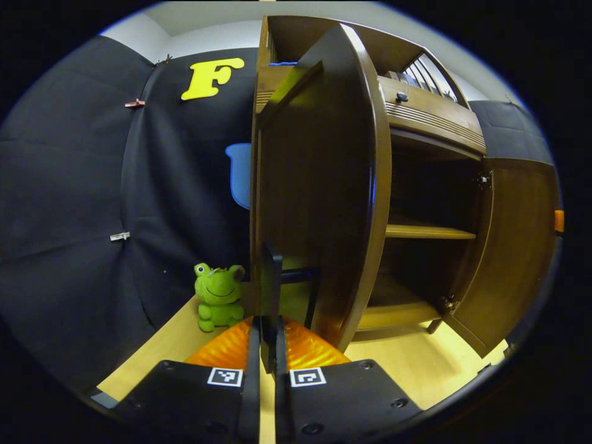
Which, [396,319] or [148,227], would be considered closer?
[396,319]

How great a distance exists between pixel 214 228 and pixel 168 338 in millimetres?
512

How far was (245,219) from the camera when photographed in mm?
761

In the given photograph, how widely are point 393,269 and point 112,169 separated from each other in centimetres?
124.3

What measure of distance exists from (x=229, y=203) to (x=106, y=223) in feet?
1.828

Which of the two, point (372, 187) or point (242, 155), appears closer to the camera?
point (372, 187)

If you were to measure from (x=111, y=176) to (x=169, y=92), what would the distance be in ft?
1.752

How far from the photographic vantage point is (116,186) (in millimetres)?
575

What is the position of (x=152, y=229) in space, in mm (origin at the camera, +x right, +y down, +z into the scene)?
(-619, 33, 690)

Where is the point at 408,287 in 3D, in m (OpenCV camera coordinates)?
(0.397, 0.246, 0.569)

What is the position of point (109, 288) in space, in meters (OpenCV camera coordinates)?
(-0.790, 0.331, 0.516)

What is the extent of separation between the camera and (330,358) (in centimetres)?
7.4

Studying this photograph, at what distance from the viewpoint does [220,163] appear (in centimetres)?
70.7

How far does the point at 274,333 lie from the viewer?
0.334 feet

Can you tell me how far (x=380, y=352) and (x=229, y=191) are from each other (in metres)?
0.809

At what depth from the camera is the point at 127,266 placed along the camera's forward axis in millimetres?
651

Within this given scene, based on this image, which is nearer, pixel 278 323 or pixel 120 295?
pixel 278 323

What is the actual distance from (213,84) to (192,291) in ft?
3.719

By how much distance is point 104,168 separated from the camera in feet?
1.603

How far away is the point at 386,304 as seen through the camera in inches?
18.99

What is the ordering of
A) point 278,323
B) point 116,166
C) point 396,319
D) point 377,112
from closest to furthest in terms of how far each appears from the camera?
point 377,112 < point 278,323 < point 396,319 < point 116,166

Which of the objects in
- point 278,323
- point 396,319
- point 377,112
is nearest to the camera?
point 377,112

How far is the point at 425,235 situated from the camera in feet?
1.090
